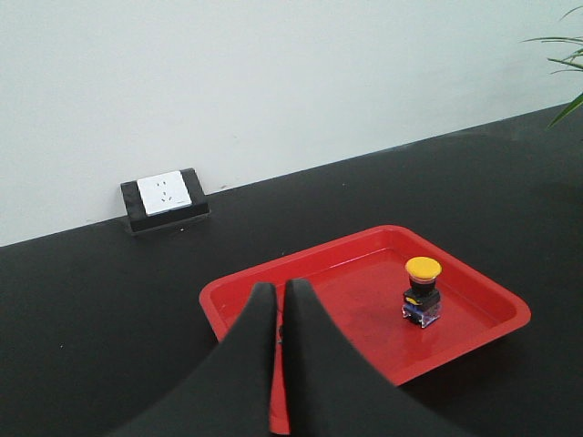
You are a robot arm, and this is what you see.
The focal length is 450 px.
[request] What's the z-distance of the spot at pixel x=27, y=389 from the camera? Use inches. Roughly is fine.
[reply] Approx. 20 inches
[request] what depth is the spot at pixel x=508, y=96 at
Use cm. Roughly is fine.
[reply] Approx. 124 centimeters
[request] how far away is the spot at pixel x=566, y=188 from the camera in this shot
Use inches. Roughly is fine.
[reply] Approx. 33 inches
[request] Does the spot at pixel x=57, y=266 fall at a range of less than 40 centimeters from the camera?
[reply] No
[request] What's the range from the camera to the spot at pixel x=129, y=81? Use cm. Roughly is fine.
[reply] Approx. 83 centimeters
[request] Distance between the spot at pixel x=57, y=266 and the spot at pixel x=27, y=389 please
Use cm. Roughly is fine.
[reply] Approx. 28 centimeters
